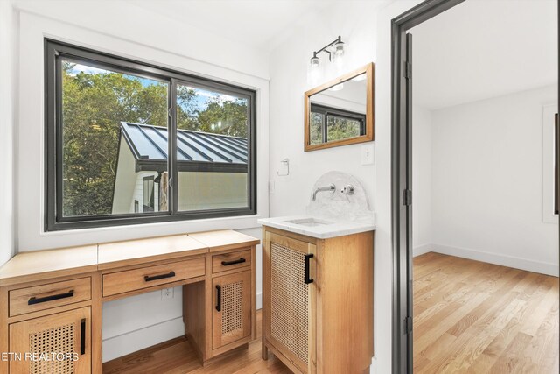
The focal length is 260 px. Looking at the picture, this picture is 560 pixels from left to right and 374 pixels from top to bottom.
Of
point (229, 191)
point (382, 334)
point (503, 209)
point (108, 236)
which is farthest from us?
point (503, 209)

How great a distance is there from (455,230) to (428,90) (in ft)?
7.66

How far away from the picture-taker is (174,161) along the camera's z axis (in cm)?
228

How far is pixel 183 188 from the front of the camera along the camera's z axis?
7.67ft

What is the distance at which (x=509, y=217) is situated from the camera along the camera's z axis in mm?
3799

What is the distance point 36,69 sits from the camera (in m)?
1.68

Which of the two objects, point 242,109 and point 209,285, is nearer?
point 209,285

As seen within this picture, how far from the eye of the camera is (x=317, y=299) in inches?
57.7

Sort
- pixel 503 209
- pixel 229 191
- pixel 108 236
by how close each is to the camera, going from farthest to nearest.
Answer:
1. pixel 503 209
2. pixel 229 191
3. pixel 108 236

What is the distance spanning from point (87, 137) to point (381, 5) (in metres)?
2.19

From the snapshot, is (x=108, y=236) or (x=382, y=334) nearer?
(x=382, y=334)

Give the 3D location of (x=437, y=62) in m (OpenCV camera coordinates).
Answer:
(1.75, -1.39, 2.94)

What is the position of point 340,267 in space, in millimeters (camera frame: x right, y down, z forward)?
(348, 461, 1507)

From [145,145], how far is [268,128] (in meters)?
1.16

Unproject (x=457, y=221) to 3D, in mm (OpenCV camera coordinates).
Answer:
(2938, 566, 4363)

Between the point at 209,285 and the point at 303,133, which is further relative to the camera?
the point at 303,133

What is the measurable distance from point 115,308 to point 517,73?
4750 millimetres

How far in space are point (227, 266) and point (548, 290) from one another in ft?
11.6

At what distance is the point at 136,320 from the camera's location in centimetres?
200

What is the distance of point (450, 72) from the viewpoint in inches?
124

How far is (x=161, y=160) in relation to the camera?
2229 mm

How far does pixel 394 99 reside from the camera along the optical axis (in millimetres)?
1564

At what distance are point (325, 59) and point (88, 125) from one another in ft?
6.02
